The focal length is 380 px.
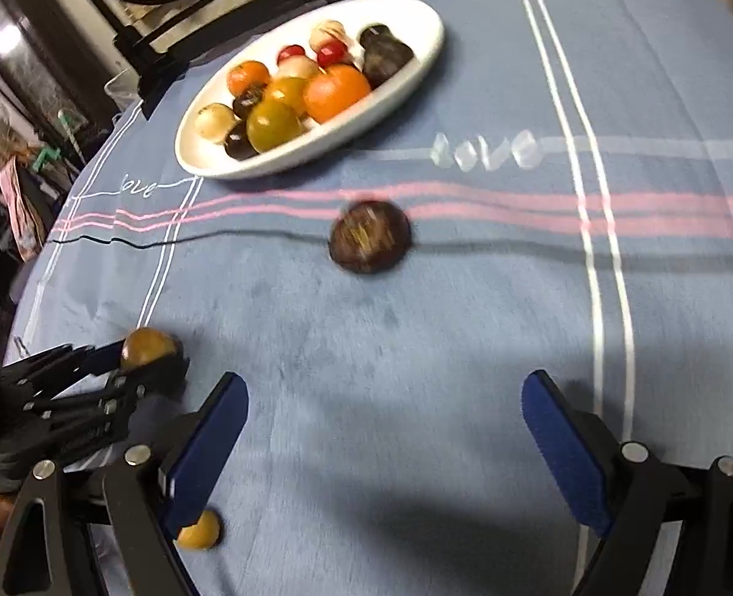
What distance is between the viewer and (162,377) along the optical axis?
0.666 feet

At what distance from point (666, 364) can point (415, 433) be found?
0.110m

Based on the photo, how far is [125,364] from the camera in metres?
0.205

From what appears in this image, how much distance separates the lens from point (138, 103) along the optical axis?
1.668 feet

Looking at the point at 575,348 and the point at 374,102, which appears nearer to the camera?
the point at 575,348

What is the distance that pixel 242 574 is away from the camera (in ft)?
0.485

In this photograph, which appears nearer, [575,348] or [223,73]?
[575,348]

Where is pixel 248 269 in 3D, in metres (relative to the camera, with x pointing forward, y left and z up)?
(0.234, 0.076, 0.017)

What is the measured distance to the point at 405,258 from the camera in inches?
7.44

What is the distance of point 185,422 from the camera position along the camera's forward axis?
0.286ft

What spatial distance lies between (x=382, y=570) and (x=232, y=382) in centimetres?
10.3

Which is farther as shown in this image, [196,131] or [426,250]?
[196,131]

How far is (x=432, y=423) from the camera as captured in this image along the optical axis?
0.495 feet

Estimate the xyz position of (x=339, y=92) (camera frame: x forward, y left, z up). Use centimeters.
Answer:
(21.7, 1.9, 13.2)

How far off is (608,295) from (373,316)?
4.36 inches

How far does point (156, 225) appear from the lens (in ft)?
1.008

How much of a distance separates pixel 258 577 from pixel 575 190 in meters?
0.253

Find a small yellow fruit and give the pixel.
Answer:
(200, 532)
